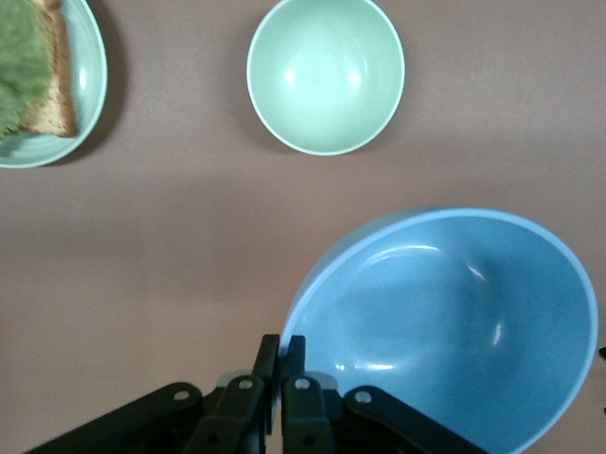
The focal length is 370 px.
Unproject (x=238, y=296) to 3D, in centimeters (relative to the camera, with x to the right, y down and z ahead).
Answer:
(-7.9, 7.7, 42.9)

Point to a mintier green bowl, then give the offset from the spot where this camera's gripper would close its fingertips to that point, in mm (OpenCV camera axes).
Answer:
(324, 75), offset (28, -214, 192)

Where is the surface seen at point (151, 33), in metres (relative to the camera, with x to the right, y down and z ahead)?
(-0.146, -0.188, 0.346)

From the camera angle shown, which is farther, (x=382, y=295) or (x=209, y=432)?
(x=382, y=295)

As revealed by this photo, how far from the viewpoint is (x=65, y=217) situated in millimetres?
393

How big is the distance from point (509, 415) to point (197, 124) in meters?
0.35

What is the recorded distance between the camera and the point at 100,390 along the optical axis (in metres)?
0.46

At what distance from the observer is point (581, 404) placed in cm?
49.6

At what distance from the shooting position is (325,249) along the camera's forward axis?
16.41 inches

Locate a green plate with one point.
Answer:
[90,90]

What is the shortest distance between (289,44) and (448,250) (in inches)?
10.10

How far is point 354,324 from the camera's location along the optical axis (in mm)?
193

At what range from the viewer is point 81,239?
40.1 centimetres

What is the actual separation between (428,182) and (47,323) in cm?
46.8

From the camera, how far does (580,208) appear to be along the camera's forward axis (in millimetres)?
417

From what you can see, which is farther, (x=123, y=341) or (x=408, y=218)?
(x=123, y=341)

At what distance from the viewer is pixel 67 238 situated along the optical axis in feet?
1.31

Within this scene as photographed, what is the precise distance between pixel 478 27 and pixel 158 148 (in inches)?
13.47

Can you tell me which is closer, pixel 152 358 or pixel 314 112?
pixel 314 112
